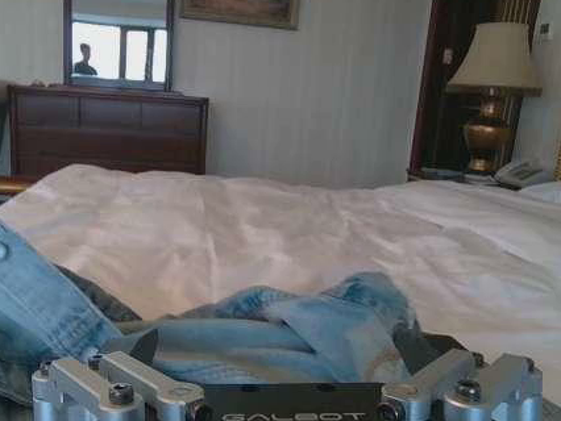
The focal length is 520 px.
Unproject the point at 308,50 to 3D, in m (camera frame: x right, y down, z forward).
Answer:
(0.197, -1.128, 3.693)

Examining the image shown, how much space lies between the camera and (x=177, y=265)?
0.792m

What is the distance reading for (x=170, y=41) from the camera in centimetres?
344.8

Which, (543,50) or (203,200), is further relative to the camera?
(543,50)

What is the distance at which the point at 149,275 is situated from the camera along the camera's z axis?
747 millimetres

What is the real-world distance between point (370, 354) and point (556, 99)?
8.155ft

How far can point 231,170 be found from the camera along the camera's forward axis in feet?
12.363

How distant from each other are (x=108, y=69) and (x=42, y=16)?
52.1 centimetres

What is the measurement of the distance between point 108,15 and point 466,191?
2741mm

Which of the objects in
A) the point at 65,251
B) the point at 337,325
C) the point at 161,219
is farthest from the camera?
the point at 161,219

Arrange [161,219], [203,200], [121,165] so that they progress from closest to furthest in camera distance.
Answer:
[161,219] < [203,200] < [121,165]

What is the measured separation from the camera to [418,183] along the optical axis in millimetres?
1751

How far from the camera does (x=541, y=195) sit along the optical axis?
1.895 metres

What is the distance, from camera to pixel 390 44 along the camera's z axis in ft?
12.472

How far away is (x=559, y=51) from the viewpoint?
2520 millimetres

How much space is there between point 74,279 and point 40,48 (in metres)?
3.339

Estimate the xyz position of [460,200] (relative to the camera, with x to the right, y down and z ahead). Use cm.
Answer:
(47.9, -2.6, 141.5)

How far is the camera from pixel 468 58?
2621 mm

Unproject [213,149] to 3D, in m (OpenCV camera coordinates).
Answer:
(-0.476, -0.438, 3.702)

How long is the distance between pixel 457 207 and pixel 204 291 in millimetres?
843

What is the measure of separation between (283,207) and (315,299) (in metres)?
0.866

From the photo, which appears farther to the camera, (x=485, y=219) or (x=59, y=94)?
(x=59, y=94)
